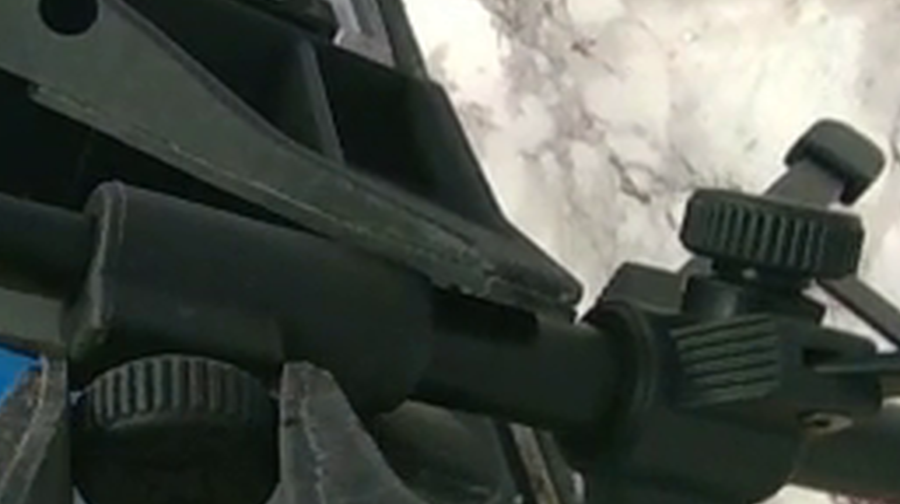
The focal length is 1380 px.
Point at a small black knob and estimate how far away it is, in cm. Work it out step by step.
Position in the image: (772, 239)
Endpoints: (685, 223), (860, 259)
Span in pixels = sqrt((860 - 685)^2 + (259 - 223)^2) = 179 px
Physical span: about 2.1 cm
Distance from the camera = focal length * physical span / span in pixels = 1380 * 2.1 / 179 = 16.2 cm
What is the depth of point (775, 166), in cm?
41.1
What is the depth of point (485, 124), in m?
0.56
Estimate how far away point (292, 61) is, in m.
0.21
